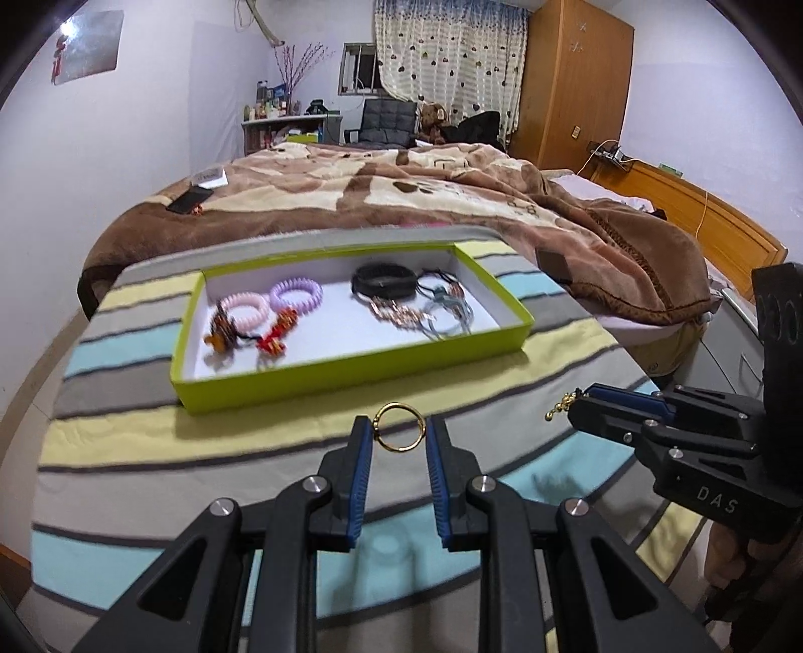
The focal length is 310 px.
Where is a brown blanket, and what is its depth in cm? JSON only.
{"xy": [631, 261], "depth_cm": 61.9}
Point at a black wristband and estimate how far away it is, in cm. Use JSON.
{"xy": [375, 280], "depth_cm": 30.0}
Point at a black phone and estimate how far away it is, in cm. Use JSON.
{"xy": [190, 198], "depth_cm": 64.3}
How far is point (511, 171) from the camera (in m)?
1.115
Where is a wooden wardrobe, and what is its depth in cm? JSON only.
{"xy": [556, 123], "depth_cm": 135.9}
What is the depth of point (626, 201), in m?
1.066
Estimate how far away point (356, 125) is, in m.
2.119
